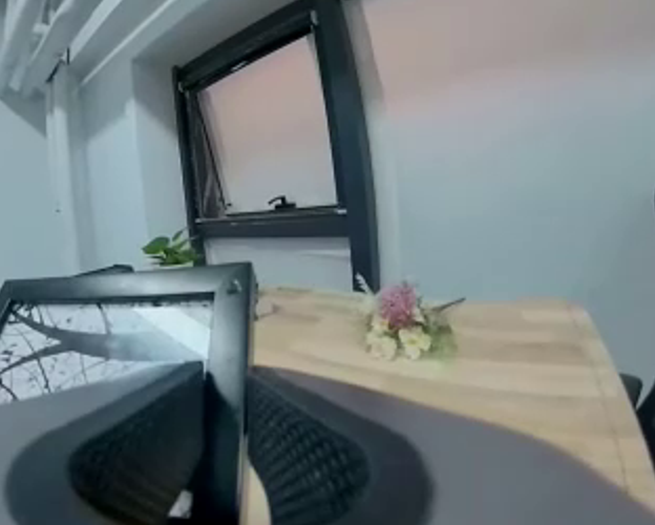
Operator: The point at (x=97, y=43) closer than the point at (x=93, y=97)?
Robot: Yes
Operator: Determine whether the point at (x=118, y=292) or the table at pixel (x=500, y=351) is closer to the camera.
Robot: point at (x=118, y=292)
